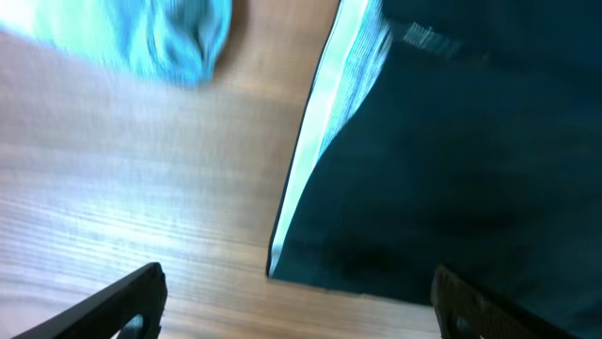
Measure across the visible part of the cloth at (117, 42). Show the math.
True span ~ 12.1 cm
Edge pixels: (39, 42), (224, 42)
Span in pixels = 224 - 39 = 185 px
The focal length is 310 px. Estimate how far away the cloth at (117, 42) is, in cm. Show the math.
Distance from the camera = focal length * true span / span in pixels = 310 * 12.1 / 185 = 20.3 cm
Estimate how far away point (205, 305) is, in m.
0.30
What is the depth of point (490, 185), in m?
0.27
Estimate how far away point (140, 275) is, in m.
0.08
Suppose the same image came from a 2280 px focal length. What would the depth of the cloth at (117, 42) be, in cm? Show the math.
Distance from the camera = focal length * true span / span in pixels = 2280 * 12.1 / 185 = 149.1 cm
